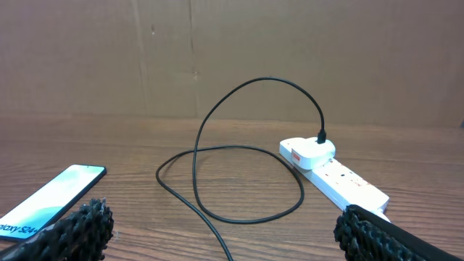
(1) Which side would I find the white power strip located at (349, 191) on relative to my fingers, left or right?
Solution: The answer is right.
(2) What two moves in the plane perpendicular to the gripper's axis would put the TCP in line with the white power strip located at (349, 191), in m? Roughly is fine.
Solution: Shift 0.17 m right and 0.15 m down.
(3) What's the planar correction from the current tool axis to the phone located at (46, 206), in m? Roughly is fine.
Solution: Move 0.27 m left and 0.17 m down.
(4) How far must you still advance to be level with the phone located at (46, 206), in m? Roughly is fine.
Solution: Around 0.19 m forward.
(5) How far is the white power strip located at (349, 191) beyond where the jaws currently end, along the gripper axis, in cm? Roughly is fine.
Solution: I'd say 20 cm.
